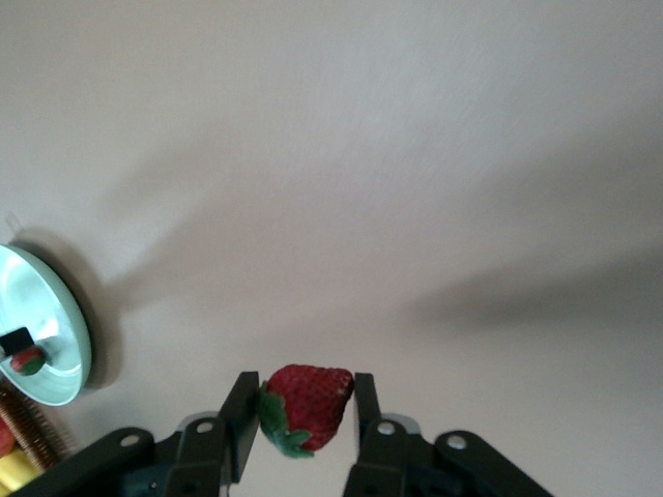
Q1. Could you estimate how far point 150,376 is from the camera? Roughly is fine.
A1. 411 mm

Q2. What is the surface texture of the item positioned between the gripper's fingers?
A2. Its surface is dimpled and dotted with small seeds.

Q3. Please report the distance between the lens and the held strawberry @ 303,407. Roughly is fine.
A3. 133 mm

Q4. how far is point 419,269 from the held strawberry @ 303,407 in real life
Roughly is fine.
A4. 142 mm

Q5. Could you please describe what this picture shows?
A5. A black two-fingered gripper holds a red strawberry above a pale surface, with a light turquoise dish and part of a container of colourful items at the left edge.

